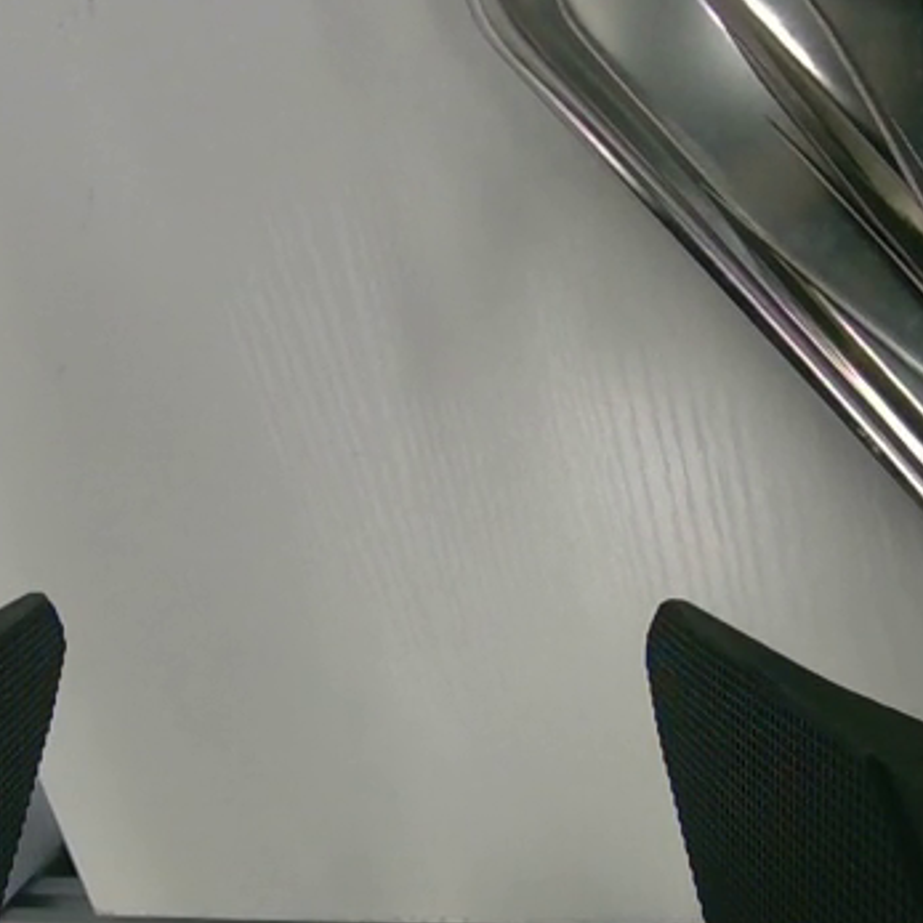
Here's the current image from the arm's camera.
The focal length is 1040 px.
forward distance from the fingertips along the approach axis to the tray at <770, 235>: 10.9 cm
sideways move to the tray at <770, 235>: right by 9.1 cm
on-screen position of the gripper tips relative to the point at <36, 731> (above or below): above
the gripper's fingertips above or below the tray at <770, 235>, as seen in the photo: below
